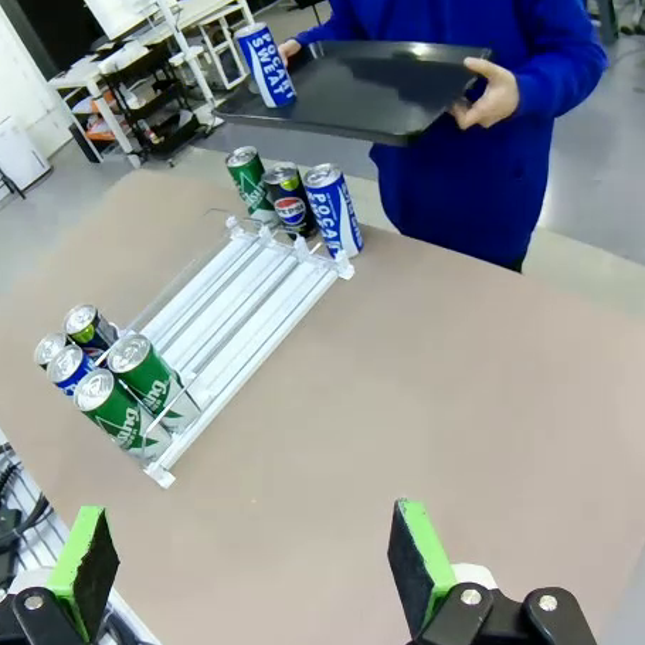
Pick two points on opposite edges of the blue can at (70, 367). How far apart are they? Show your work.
True span ≈ 5.1 cm
Edge pixels: (55, 385), (84, 351)
Apparent span = √((84 - 55)² + (385 - 351)²) = 45 px
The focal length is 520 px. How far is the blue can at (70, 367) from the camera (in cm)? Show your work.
Distance from the camera = focal length × true span / apparent span = 520 × 5.1 / 45 = 58.9 cm
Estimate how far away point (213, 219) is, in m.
0.887
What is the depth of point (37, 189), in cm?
371.5
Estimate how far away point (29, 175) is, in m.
3.734
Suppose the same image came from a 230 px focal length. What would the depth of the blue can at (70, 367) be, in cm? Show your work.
Distance from the camera = focal length × true span / apparent span = 230 × 5.1 / 45 = 26.1 cm
